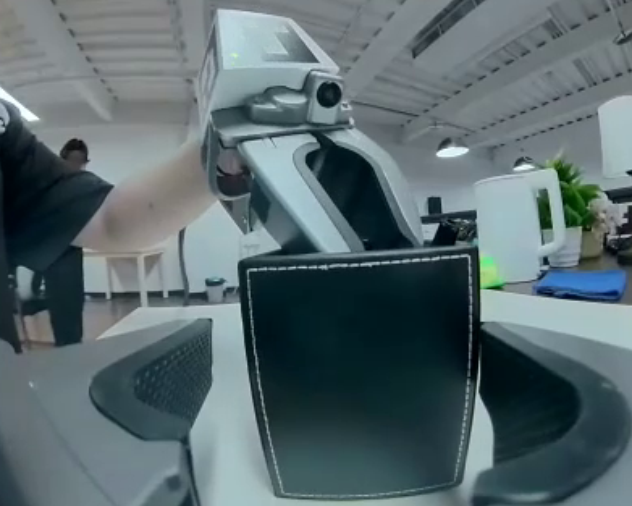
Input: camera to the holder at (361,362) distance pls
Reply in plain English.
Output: Along the camera's viewing axis, the holder at (361,362) is 79 millimetres out.
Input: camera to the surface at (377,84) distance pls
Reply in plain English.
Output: Along the camera's viewing axis, the surface at (377,84) is 2672 millimetres out.
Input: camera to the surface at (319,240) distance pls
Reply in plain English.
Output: Along the camera's viewing axis, the surface at (319,240) is 91 millimetres out.
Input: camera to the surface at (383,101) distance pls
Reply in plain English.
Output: Along the camera's viewing axis, the surface at (383,101) is 3015 millimetres out.
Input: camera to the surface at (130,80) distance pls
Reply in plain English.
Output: Along the camera's viewing axis, the surface at (130,80) is 2071 millimetres out.
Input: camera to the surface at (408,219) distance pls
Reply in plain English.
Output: Along the camera's viewing axis, the surface at (408,219) is 109 millimetres out.
